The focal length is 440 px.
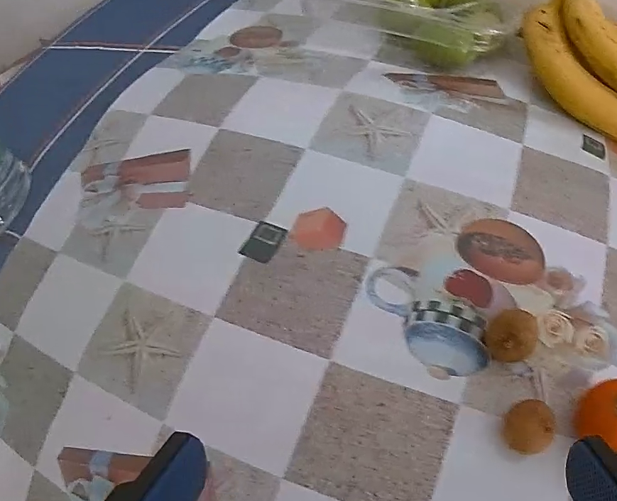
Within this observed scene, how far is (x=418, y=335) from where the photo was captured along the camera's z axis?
207mm

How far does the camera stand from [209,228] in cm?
25.5

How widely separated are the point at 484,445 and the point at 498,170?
0.17 metres

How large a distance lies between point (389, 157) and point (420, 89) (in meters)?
0.08

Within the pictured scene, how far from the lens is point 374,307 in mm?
218

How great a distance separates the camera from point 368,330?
211mm

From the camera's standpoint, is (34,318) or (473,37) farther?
(473,37)

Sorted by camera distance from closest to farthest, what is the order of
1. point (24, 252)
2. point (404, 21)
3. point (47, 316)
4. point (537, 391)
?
point (537, 391)
point (47, 316)
point (24, 252)
point (404, 21)

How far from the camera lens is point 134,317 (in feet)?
0.75

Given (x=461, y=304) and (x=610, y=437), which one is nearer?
(x=610, y=437)

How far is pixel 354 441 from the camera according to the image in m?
0.18

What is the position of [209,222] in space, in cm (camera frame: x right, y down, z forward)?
(-5.9, -1.7, 25.7)

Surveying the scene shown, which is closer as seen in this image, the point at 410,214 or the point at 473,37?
the point at 410,214

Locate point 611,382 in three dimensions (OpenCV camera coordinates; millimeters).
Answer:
(137, 58, 157)

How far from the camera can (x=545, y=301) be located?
20.8cm

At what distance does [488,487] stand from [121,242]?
24.8cm

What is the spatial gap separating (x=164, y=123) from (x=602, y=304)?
0.32 meters

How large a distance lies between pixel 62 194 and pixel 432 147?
26.7 cm

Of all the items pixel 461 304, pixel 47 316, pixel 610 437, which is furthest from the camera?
pixel 47 316

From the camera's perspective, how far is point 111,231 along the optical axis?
0.868 feet

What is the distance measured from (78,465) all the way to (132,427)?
0.04m

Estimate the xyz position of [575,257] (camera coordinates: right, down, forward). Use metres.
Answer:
(0.153, 0.000, 0.219)

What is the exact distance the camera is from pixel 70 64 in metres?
0.41
